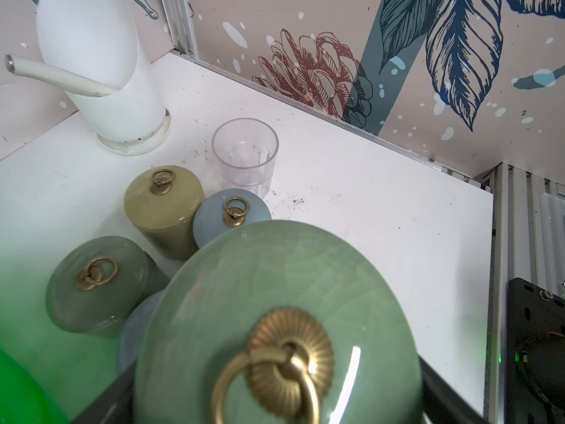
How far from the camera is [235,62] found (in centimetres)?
56.6

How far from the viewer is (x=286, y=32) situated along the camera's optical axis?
45.8 centimetres

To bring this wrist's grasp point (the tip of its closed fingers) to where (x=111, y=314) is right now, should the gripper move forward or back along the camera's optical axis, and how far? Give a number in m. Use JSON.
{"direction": "forward", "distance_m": 0.095}

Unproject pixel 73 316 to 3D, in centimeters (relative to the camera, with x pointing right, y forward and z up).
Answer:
(-16.5, 18.6, -7.7)

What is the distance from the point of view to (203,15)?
519 mm

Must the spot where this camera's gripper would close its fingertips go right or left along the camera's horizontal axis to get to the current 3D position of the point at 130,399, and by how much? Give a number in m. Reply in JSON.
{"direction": "left", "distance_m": 0.038}

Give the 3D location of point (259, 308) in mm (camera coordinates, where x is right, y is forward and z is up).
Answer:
(-6, 65, -25)

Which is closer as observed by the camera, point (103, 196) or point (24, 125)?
point (103, 196)

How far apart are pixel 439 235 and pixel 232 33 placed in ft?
1.816

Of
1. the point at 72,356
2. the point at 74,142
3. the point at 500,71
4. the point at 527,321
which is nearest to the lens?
the point at 72,356

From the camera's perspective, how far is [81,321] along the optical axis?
18.6cm

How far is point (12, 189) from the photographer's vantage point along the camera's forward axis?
33.5 centimetres

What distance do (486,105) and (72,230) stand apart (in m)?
0.648

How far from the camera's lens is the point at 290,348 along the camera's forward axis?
0.202 ft

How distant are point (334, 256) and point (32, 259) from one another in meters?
0.392

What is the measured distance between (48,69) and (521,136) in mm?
674

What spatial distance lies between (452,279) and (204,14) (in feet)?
2.182

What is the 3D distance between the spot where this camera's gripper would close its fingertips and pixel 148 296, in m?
0.174

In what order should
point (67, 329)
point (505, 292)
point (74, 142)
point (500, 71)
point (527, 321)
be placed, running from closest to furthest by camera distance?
point (67, 329) → point (527, 321) → point (505, 292) → point (500, 71) → point (74, 142)

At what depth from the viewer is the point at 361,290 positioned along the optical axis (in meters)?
0.075

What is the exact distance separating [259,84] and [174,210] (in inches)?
17.79

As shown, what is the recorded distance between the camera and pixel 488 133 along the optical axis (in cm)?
42.2

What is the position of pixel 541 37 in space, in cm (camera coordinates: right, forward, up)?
(34.0, 31.4, 21.4)

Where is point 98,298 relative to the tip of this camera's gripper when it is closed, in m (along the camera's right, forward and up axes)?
(-0.148, 0.096, -0.017)

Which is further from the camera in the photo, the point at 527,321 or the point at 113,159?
the point at 113,159

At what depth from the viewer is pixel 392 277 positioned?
1.055 ft

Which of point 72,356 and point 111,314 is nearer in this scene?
point 111,314
